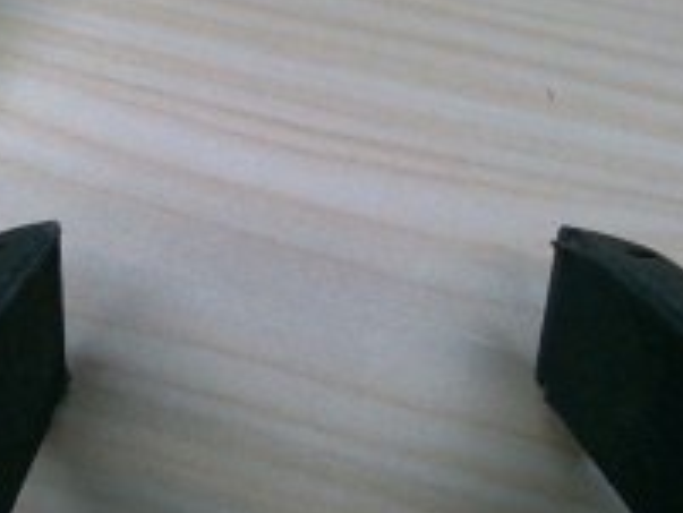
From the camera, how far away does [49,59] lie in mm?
127

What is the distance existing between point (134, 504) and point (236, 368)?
2.3 cm

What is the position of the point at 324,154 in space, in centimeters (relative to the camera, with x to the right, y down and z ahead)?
(-0.3, -1.7, 12.4)

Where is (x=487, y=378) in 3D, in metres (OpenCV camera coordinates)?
(0.020, 0.017, 0.110)

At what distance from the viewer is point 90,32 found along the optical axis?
13.1 cm

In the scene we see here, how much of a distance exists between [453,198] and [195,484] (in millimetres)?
60

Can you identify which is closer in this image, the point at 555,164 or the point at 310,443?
the point at 310,443

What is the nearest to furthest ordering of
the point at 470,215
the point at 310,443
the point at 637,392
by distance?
the point at 637,392 → the point at 310,443 → the point at 470,215

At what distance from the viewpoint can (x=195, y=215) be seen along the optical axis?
0.116 meters

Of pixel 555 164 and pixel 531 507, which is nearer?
pixel 531 507

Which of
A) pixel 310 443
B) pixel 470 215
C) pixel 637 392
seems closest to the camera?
pixel 637 392

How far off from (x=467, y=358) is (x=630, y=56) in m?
0.069

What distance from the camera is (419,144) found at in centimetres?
12.7

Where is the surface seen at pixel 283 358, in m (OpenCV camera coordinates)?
(-0.009, 0.015, 0.107)

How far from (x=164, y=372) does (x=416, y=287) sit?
0.040 m

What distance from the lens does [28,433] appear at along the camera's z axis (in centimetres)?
6.9

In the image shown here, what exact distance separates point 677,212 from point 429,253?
4.1 cm

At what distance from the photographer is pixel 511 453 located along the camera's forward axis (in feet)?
0.345

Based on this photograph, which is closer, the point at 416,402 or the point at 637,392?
the point at 637,392

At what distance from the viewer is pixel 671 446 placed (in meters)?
0.076

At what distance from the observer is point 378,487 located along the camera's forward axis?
0.329 ft

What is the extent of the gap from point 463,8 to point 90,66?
7.1cm

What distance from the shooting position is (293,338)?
0.356 ft
